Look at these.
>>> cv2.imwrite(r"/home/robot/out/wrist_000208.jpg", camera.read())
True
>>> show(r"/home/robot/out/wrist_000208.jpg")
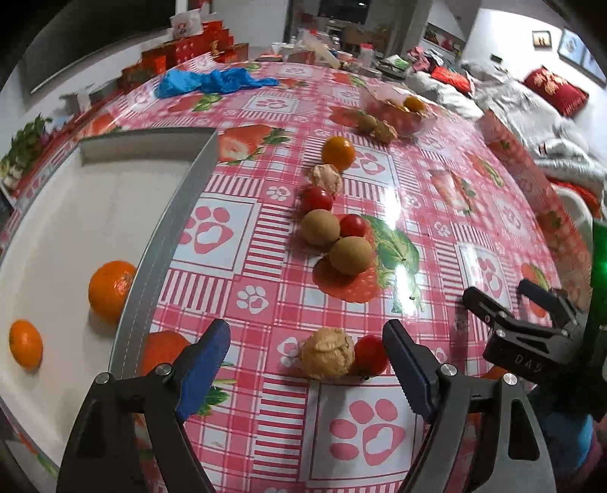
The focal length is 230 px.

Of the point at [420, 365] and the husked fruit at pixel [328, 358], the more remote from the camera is the husked fruit at pixel [328, 358].
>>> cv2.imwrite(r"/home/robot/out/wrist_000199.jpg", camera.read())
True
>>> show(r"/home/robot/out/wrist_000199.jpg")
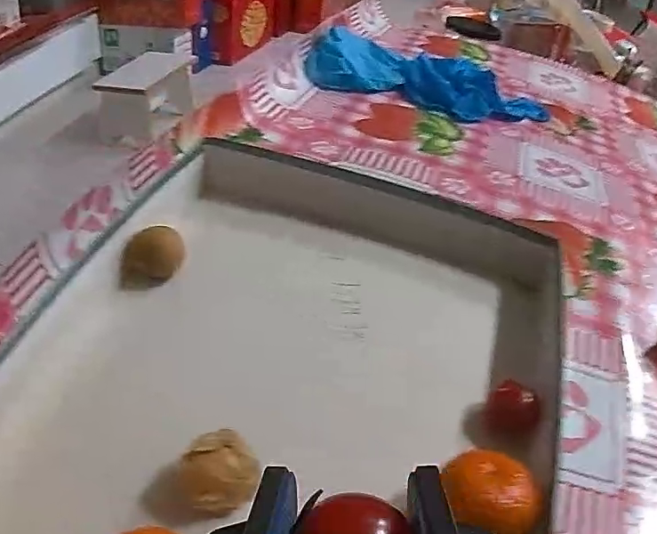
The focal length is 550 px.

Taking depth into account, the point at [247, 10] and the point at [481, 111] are one hundred seventy-six centimetres apart.
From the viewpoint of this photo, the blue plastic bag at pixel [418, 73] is fifty centimetres away.
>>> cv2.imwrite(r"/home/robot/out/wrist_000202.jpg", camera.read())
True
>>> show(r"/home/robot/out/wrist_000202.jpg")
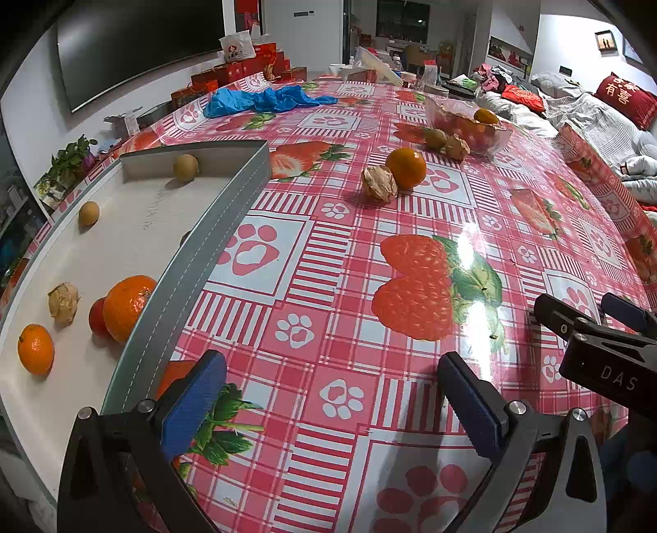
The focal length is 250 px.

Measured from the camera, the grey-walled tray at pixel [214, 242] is fourteen centimetres away.
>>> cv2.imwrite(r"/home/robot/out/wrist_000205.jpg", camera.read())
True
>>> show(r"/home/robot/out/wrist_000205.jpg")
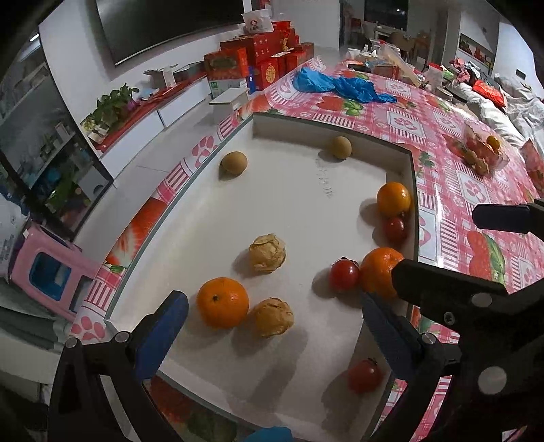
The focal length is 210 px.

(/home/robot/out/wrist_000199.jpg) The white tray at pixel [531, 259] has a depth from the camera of twenty-nine centimetres.
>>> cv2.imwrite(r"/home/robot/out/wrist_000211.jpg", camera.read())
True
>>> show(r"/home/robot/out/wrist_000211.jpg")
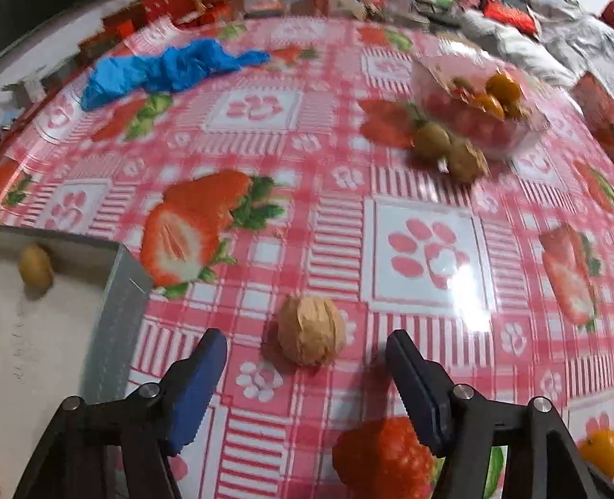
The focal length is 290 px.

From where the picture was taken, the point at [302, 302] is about eleven centimetres away.
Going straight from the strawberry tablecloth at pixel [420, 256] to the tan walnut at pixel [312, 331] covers eight centimetres.
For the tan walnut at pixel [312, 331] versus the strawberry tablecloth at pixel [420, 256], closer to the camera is the tan walnut.
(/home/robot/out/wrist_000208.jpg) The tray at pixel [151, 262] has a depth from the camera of eleven centimetres.
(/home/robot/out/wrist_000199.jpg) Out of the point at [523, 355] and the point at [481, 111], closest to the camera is the point at [523, 355].
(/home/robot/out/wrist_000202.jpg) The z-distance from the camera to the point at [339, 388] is eleven centimetres.
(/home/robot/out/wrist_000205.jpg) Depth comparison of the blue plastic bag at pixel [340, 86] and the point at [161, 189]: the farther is the blue plastic bag at pixel [340, 86].
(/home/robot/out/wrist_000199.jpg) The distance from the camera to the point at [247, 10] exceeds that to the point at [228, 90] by one hundred fifty-seven centimetres.
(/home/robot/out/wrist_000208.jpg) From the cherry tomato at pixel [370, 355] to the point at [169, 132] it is twenty-five centimetres.
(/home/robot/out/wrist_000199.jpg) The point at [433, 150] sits forty-one centimetres from the camera.
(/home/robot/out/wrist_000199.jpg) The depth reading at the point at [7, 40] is one hundred thirty-four centimetres.
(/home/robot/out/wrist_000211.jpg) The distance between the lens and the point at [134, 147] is twenty centimetres.
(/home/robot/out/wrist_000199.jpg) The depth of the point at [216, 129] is thirty-six centimetres.
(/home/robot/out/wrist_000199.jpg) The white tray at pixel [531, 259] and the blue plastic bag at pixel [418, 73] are twenty-eight centimetres apart.
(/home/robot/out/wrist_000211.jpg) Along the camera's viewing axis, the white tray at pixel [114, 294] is ten centimetres out.
